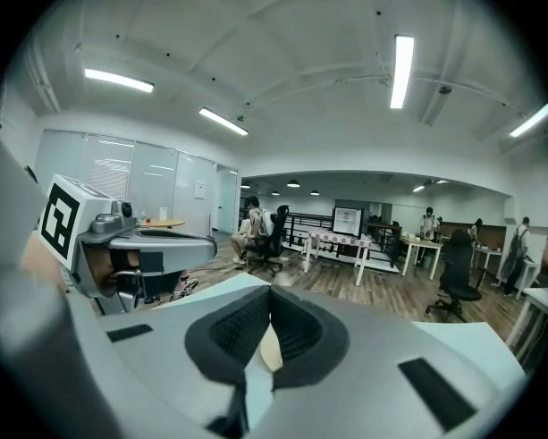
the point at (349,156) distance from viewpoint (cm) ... 271.6
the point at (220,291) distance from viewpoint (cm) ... 47.9
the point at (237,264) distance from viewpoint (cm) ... 244.1
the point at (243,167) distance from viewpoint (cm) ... 445.4
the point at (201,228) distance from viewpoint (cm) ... 347.9
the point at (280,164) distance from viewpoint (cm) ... 368.5
